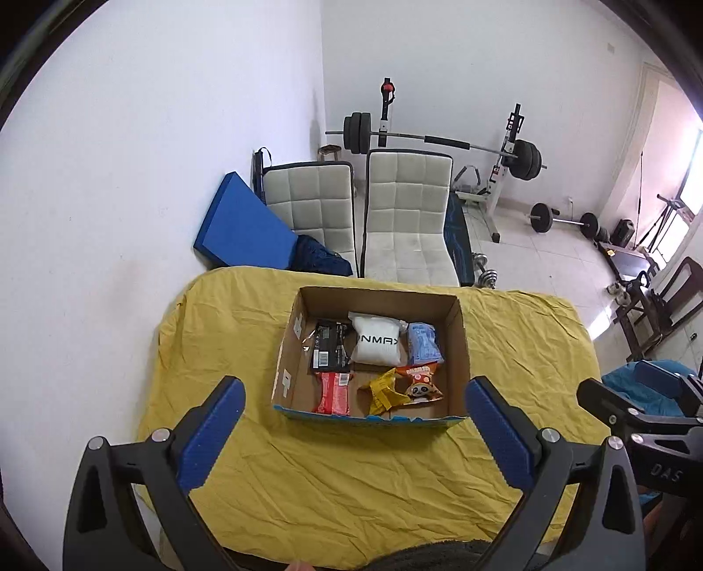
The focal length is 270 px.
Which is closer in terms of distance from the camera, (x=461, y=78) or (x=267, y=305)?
(x=267, y=305)

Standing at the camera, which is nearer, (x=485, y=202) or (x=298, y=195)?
(x=298, y=195)

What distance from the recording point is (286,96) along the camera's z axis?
1.073 m

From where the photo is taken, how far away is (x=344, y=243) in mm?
1179

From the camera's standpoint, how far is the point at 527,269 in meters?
1.745

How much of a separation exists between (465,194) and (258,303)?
209.5cm

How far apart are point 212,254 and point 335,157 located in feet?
4.922

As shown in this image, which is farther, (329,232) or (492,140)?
(492,140)

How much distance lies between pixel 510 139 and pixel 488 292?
1.633 meters

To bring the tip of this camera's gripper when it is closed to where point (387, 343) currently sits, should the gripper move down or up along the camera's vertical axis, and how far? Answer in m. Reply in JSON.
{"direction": "down", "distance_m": 0.057}

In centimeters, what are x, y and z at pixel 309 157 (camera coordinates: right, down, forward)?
(-30.4, -96.1, 166.7)

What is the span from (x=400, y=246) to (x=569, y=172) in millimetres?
2127

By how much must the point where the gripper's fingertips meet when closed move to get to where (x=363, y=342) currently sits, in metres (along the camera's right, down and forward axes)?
(0.019, 0.054, 0.390)

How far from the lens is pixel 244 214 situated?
0.796 meters

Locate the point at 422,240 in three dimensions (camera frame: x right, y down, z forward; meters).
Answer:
(0.329, -0.272, 1.258)

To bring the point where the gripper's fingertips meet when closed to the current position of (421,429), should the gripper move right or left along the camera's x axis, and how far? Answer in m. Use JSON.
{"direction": "right", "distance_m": 0.131}

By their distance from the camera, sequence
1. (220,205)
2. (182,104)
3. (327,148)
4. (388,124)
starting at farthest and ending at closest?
(327,148)
(388,124)
(220,205)
(182,104)

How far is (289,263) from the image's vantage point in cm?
103.9

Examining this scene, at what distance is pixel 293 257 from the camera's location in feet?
3.471

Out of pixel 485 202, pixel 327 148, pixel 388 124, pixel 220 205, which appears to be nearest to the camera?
pixel 220 205

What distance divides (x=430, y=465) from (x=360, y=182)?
1.967m

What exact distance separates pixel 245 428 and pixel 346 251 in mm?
903

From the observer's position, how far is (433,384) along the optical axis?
0.471 m

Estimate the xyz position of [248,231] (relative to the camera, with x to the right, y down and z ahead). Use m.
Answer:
(-0.349, -0.217, 0.820)

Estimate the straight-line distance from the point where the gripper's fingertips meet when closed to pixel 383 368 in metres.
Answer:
0.434

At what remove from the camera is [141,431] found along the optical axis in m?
0.402

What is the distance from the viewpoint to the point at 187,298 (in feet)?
1.934
